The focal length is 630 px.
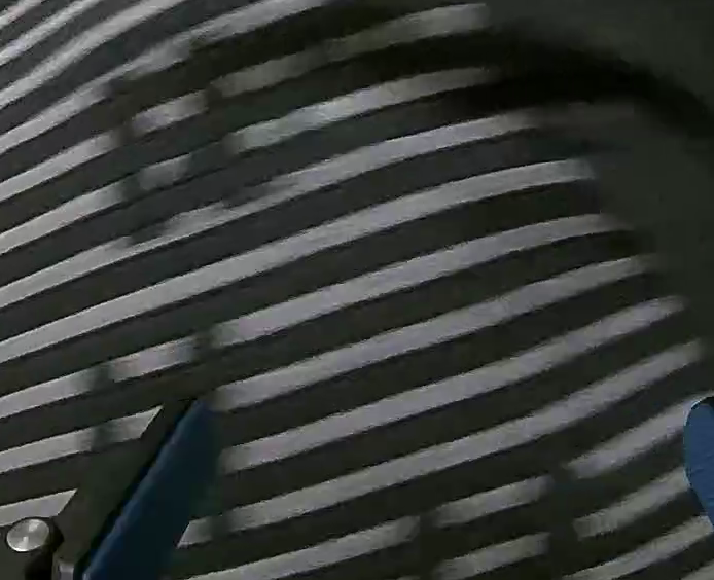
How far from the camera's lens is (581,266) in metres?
0.184

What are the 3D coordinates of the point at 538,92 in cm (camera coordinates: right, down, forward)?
(5.6, -6.2, 18.5)

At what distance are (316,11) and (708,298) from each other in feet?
0.520

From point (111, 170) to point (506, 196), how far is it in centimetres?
13.4

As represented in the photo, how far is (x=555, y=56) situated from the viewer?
0.181 meters

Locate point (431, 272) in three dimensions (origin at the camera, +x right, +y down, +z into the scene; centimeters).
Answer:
(2.2, -0.5, 18.9)

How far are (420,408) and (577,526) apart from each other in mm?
62

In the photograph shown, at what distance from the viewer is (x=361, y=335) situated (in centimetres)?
19.1

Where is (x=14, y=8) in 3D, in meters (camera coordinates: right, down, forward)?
(-0.149, -0.111, 0.218)

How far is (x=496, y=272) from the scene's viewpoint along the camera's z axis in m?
0.187

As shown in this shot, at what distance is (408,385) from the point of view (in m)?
0.188

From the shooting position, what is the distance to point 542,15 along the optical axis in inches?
7.09

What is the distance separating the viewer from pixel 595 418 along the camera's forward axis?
0.180 meters

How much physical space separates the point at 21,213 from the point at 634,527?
0.774 ft

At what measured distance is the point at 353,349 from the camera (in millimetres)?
191

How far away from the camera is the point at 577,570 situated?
176 millimetres

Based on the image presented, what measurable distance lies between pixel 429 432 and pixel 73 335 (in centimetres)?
12.4

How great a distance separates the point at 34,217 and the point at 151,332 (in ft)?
0.212
